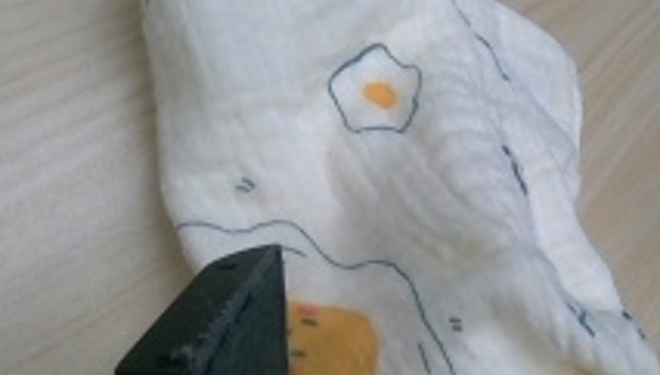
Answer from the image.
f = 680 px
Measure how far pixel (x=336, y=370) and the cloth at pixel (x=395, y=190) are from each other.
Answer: 49 mm
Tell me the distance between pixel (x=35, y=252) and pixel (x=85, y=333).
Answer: 22 mm
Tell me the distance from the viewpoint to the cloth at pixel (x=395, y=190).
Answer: 170 mm
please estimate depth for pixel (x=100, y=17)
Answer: 195 mm
